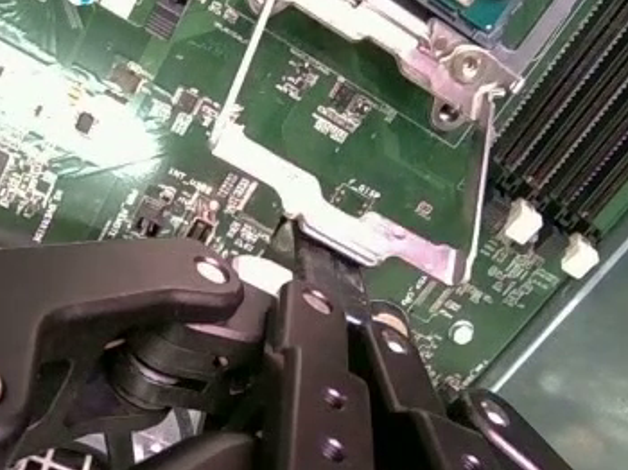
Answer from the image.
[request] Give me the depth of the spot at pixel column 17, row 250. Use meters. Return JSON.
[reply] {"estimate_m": 0.091}
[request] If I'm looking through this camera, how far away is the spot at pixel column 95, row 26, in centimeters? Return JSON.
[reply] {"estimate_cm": 17.7}
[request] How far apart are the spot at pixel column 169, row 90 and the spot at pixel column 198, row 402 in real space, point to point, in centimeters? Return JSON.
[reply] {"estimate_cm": 10.0}
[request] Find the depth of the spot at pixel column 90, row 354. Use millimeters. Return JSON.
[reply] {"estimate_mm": 96}
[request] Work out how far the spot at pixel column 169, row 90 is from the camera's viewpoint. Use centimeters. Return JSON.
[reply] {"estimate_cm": 18.5}
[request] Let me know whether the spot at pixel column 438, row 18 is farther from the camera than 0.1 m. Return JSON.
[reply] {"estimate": true}
